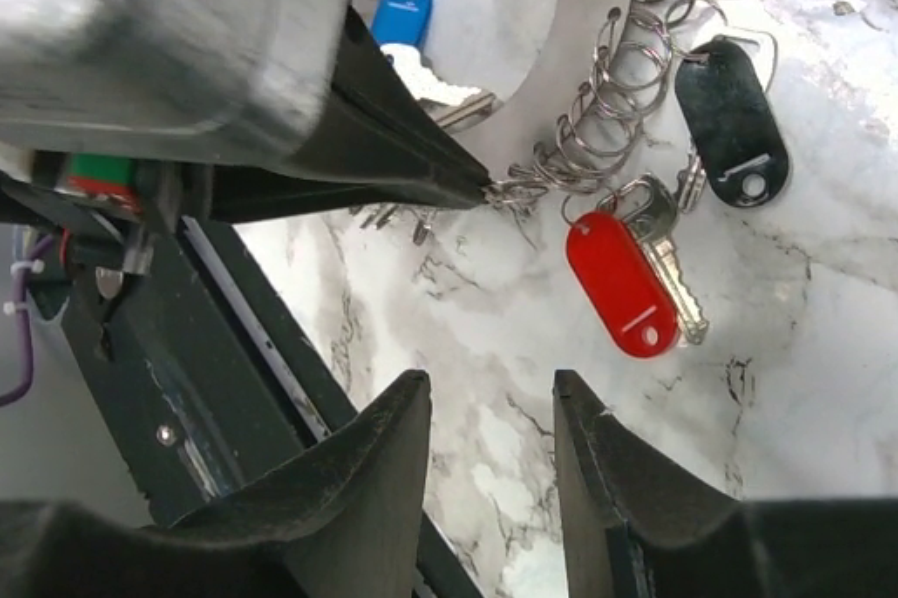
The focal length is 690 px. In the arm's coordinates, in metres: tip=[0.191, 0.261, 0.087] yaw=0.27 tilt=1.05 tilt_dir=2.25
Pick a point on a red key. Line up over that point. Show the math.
Red key: pixel (614, 274)
Going straight down, the gripper lands at: (635, 368)
Gap right in the picture: about -0.003 m
Gap up in the picture: about 0.029 m
Picture right, in the arm's axes = (cos(yaw), sin(yaw)) = (cos(0.27), sin(0.27)) = (0.964, 0.267)
Picture up, in the arm's axes = (-sin(yaw), cos(yaw)) = (-0.267, 0.964)
Move = gap right * picture right + gap up * picture up = -0.003 * (0.964, 0.267) + 0.029 * (-0.267, 0.964) = (-0.011, 0.027) m
New position = tip + move = (0.191, 0.261) + (-0.011, 0.027) = (0.180, 0.288) m
Distance to move = sqrt((-0.011)^2 + 0.027^2) = 0.029 m
Lined up to begin with (within 0.02 m)? 0.029 >= 0.02, so no
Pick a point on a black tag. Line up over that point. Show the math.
Black tag: pixel (719, 91)
Going straight down, the gripper lands at: (635, 368)
Gap right in the picture: about 0.031 m
Gap up in the picture: about 0.079 m
Picture right, in the arm's axes = (cos(yaw), sin(yaw)) = (cos(0.27), sin(0.27)) = (0.964, 0.267)
Picture up, in the arm's axes = (-sin(yaw), cos(yaw)) = (-0.267, 0.964)
Move = gap right * picture right + gap up * picture up = 0.031 * (0.964, 0.267) + 0.079 * (-0.267, 0.964) = (0.009, 0.084) m
New position = tip + move = (0.191, 0.261) + (0.009, 0.084) = (0.200, 0.345) m
Distance to move = sqrt(0.009^2 + 0.084^2) = 0.084 m
Lined up to begin with (within 0.02 m)? 0.084 >= 0.02, so no
